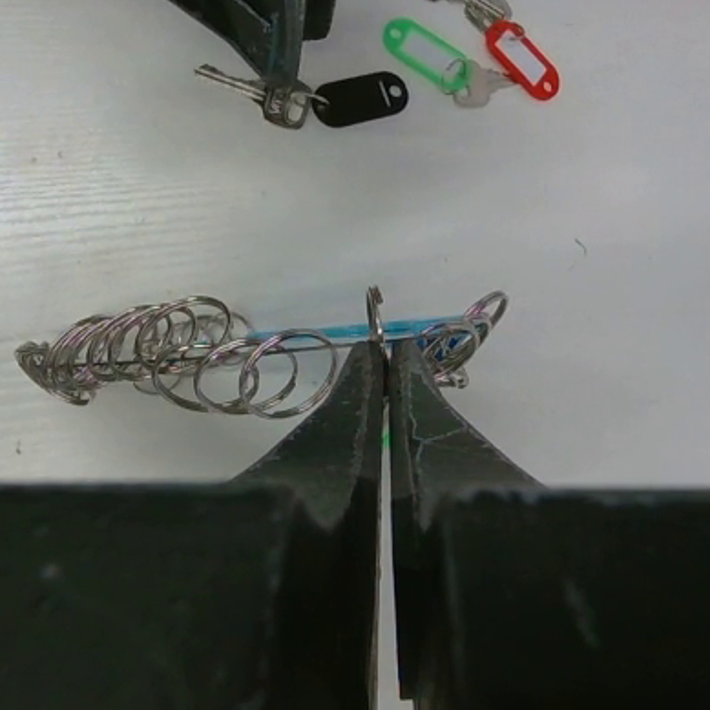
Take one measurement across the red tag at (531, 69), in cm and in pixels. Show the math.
Real size ~ 4.8 cm
Edges: (495, 26), (554, 97)
Apparent size = sqrt((554 - 495)**2 + (97 - 26)**2) = 92 px
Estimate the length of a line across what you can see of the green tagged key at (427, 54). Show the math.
Real size ~ 4.9 cm
Edges: (386, 25), (468, 83)
Apparent size = sqrt((468 - 386)**2 + (83 - 25)**2) = 100 px
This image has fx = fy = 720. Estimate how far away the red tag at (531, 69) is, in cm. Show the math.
Depth = focal length * real size / apparent size = 720 * 4.8 / 92 = 37.6 cm
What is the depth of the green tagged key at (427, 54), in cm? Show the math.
Depth = focal length * real size / apparent size = 720 * 4.9 / 100 = 35.3 cm
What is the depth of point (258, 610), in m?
0.031
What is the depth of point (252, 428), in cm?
29.6
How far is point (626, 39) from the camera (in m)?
0.393
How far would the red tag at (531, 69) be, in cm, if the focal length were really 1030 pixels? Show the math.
Depth = focal length * real size / apparent size = 1030 * 4.8 / 92 = 53.7 cm
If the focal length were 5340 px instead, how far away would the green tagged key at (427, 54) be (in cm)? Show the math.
Depth = focal length * real size / apparent size = 5340 * 4.9 / 100 = 261.7 cm
